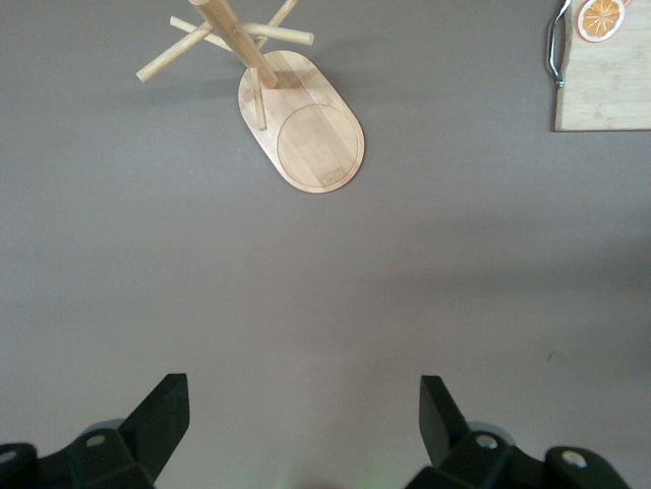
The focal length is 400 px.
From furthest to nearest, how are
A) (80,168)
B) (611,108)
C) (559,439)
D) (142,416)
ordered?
(559,439) > (80,168) > (611,108) > (142,416)

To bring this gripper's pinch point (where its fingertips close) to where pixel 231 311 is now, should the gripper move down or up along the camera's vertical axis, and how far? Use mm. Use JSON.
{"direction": "down", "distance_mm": 39}

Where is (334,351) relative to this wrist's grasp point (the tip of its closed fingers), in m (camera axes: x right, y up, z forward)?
(0.019, -0.106, 0.481)

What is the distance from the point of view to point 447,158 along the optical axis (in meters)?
0.586

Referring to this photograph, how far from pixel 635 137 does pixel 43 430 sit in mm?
1074

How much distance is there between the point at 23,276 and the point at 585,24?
92.4cm

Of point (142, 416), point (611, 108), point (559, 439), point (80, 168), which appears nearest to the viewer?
point (142, 416)

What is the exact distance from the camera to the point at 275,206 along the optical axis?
607 mm

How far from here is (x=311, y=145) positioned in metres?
0.580

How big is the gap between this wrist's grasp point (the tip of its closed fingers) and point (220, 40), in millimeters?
414

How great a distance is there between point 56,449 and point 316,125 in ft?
2.370

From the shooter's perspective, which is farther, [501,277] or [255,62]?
[501,277]

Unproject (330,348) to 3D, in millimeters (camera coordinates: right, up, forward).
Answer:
(2, -163, 644)

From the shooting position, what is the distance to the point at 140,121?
0.593 metres

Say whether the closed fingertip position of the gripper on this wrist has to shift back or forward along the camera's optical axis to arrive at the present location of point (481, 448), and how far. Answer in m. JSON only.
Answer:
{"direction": "back", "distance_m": 0.063}

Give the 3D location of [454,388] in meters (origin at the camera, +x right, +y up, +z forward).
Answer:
(0.207, -0.230, 0.648)

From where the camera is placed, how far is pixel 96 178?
2.002 feet

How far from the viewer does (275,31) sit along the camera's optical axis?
347mm

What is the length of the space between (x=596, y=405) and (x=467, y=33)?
62.1 centimetres

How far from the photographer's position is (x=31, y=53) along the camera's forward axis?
581 millimetres

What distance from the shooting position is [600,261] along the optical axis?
1.978ft

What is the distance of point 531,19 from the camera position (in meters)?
0.548

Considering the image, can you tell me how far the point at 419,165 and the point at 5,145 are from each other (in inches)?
25.10

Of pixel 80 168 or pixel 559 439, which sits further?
pixel 559 439

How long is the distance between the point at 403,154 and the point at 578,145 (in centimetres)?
25.7

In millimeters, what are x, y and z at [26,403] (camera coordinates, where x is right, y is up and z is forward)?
(-527, -270, 683)

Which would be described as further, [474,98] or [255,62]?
[474,98]
